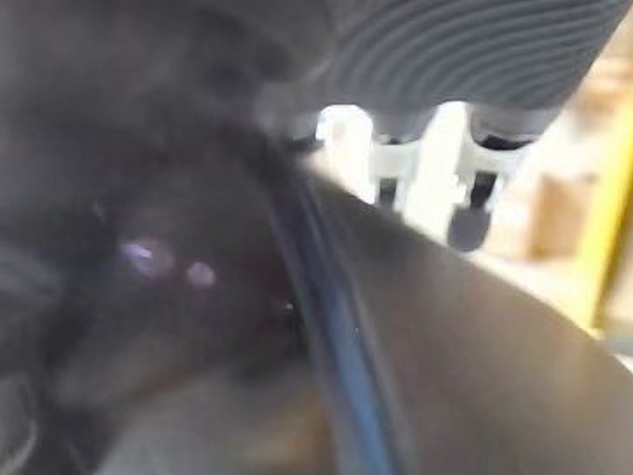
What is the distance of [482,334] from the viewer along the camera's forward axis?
0.204 feet

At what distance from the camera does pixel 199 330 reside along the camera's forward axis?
0.07 m

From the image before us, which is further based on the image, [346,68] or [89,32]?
[346,68]

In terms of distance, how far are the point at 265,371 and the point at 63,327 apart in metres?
0.02

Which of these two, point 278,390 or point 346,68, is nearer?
point 278,390

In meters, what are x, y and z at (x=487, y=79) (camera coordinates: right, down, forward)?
(0.031, -0.028, 0.103)

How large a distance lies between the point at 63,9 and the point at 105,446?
5.0cm

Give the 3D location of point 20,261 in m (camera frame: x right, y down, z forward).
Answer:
(-0.034, 0.003, 0.060)

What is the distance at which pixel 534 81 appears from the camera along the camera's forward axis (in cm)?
10.8

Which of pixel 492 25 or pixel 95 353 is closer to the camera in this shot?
pixel 95 353

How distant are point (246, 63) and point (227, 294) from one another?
0.03m

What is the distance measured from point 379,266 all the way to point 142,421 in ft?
0.11

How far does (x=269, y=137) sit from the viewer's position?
0.241 ft

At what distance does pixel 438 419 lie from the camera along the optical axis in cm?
5.3

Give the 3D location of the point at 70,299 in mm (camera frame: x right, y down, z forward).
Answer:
(-29, 7, 62)

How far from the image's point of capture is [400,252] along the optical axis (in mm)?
68

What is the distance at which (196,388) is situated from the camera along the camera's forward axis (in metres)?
0.06

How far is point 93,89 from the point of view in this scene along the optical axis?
53mm

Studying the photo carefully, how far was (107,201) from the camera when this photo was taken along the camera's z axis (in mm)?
65

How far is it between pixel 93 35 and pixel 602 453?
6.5cm

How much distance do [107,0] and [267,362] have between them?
3.9 centimetres
